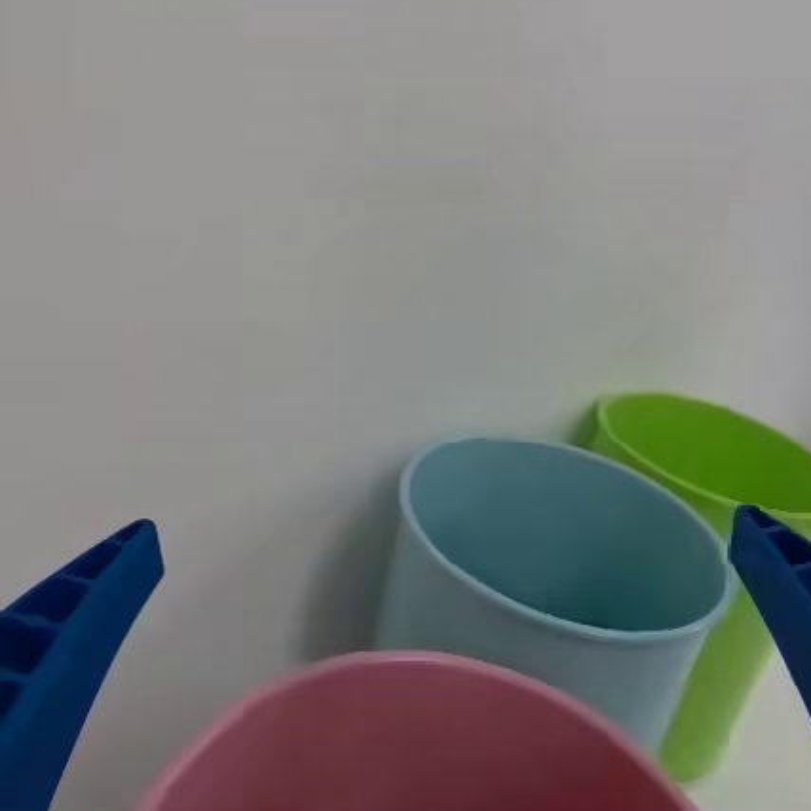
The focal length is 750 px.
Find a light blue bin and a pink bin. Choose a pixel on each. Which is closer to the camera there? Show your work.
Light blue bin: pixel (551, 576), depth: about 46.2 cm
Pink bin: pixel (397, 796), depth: about 26.1 cm
Depths: 26.1 < 46.2
Answer: pink bin
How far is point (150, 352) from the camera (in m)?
0.292
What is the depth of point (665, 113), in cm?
45.5
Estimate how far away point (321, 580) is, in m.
0.401
